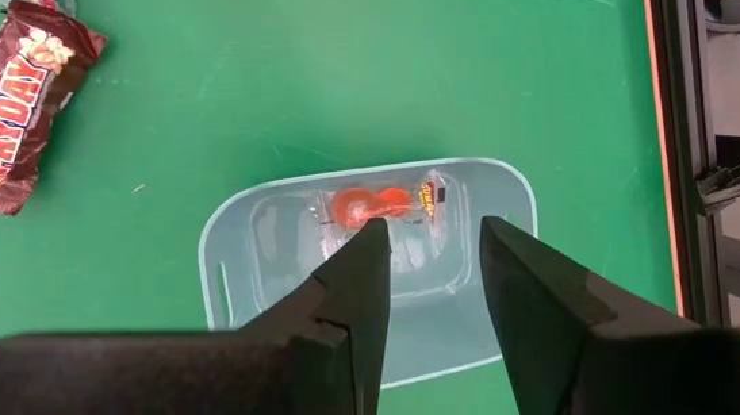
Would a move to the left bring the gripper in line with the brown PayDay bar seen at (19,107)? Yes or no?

Yes

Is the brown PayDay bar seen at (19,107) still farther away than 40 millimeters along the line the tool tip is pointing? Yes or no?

Yes

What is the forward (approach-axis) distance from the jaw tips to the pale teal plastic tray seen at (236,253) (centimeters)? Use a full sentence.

Counting only the direction the gripper points, the pale teal plastic tray seen at (236,253) is ahead of the jaw tips by 9 centimeters.

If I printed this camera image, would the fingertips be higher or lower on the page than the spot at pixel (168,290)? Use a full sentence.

The fingertips are higher in the camera image.

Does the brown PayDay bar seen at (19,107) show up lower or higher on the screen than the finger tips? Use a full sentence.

In the image, the brown PayDay bar seen at (19,107) appears higher than the finger tips.

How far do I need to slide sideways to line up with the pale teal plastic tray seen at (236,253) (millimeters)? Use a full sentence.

The horizontal offset in the image from the tool tip to the pale teal plastic tray seen at (236,253) is 86 millimeters to the left.

